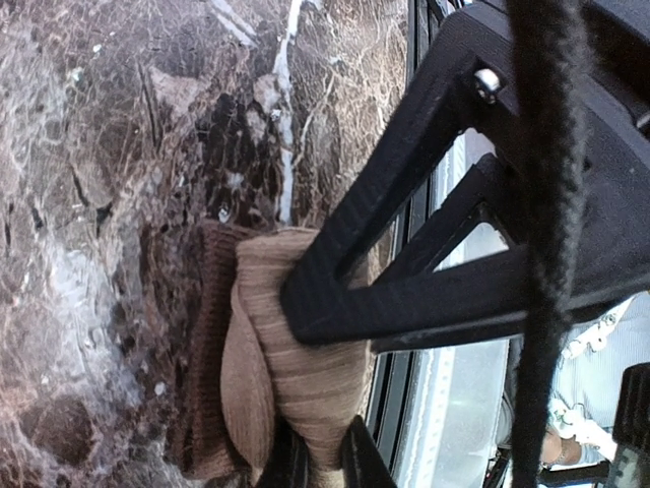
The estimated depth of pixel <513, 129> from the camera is 6.0 cm.
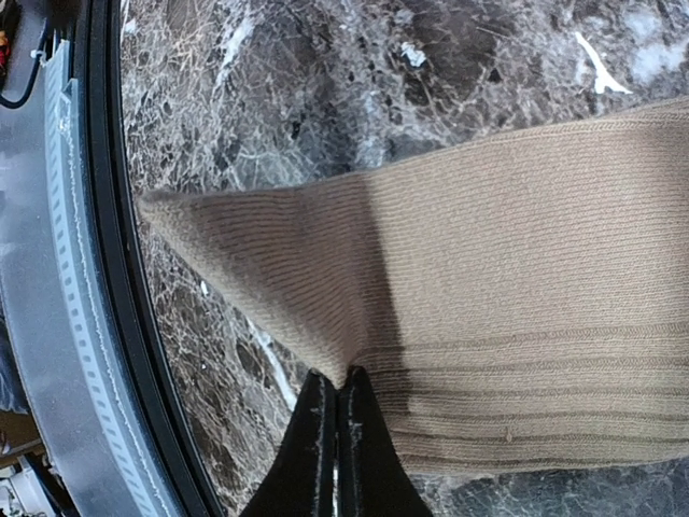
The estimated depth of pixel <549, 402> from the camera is 7.2 cm.
